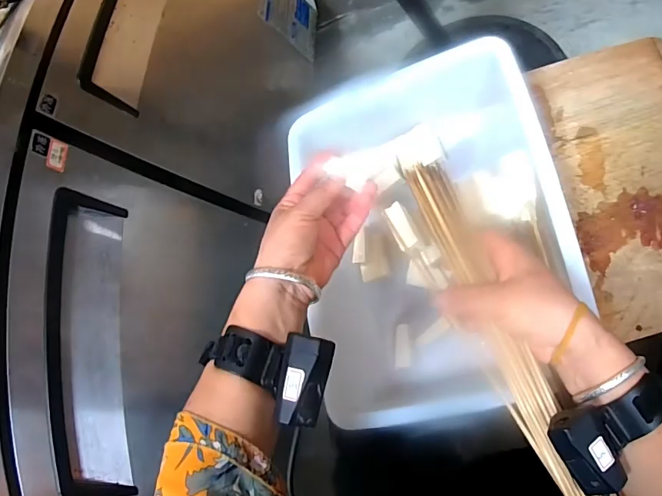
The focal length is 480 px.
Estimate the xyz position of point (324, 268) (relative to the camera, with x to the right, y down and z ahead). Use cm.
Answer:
(-0.6, 1.8, 40.7)

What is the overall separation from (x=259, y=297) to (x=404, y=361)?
0.22m

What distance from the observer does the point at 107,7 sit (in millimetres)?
496

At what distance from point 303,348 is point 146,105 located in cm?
40.6

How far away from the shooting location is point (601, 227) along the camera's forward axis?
0.44m

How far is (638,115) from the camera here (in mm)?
430

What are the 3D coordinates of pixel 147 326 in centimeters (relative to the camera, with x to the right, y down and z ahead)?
(-22.6, 9.4, 53.8)

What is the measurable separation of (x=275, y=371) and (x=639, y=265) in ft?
1.20

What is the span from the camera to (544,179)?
0.39 meters

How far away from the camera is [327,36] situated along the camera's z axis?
3.909 ft

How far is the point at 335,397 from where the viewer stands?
1.524 ft

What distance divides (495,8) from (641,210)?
2.551 feet

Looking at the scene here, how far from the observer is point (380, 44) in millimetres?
1115

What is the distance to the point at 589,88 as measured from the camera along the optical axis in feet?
1.54

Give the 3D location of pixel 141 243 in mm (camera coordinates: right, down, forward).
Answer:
(-235, -2, 547)

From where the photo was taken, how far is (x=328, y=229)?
433 mm
